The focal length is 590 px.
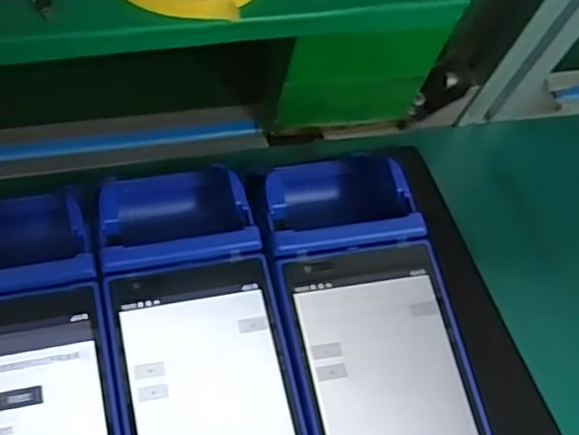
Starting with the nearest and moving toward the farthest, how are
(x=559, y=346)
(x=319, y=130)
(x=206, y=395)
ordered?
(x=206, y=395) < (x=319, y=130) < (x=559, y=346)

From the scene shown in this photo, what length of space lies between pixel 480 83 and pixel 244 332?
0.766 ft

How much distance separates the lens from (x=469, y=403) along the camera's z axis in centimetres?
29.2

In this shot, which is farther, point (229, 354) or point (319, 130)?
point (319, 130)

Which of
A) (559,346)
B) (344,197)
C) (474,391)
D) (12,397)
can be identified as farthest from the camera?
(559,346)

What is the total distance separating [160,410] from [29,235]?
12.6cm

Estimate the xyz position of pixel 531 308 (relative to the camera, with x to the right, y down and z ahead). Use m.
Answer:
(0.196, 0.077, 0.547)

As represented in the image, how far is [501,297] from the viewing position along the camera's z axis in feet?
1.819

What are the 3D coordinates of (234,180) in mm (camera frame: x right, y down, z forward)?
(-29, -19, 301)

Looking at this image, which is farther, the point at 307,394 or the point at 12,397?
the point at 307,394

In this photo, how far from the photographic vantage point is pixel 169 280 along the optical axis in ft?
0.918

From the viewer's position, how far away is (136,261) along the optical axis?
27.5 cm

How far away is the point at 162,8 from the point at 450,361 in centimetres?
21.9

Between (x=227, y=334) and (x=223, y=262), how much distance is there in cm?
3.5

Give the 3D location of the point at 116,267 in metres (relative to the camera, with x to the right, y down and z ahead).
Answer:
(-0.082, 0.024, 0.271)

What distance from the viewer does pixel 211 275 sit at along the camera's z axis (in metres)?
0.286

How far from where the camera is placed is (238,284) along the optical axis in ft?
0.941

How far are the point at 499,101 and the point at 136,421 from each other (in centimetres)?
31.1

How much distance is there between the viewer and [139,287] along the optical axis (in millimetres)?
274

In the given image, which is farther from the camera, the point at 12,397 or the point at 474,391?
the point at 474,391

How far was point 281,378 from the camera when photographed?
276mm

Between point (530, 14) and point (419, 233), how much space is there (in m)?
0.143

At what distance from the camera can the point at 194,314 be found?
277 millimetres
